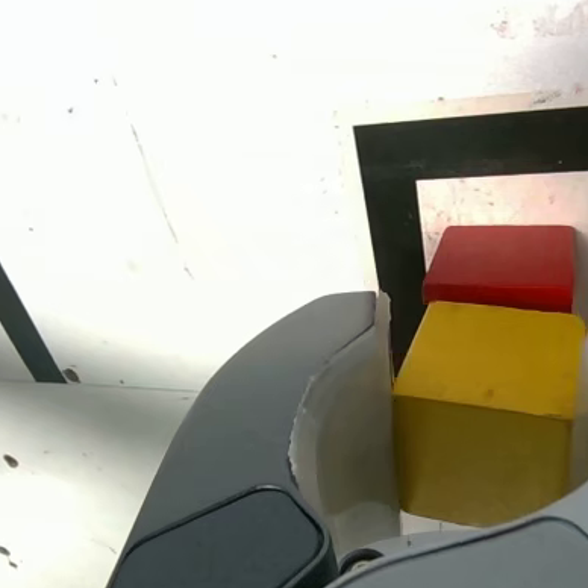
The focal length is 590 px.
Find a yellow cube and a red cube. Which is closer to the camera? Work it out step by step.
Yellow cube: pixel (487, 379), depth ≈ 12.5 cm
Red cube: pixel (484, 265), depth ≈ 16.9 cm
Comparison: 12.5 < 16.9
Answer: yellow cube
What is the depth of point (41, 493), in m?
0.358
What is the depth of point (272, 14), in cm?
17.0
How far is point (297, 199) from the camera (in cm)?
20.2
